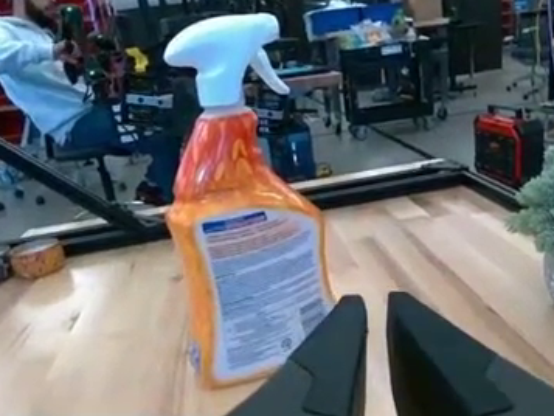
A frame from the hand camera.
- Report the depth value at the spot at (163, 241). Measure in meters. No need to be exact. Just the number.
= 0.75
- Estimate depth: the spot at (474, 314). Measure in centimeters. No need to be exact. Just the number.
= 41
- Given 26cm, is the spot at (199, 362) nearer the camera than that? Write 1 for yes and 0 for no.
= 0
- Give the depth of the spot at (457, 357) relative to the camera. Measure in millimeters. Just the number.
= 71
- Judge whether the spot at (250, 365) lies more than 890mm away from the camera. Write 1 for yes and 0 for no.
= 0
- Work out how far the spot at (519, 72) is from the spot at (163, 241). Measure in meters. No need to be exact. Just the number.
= 4.41
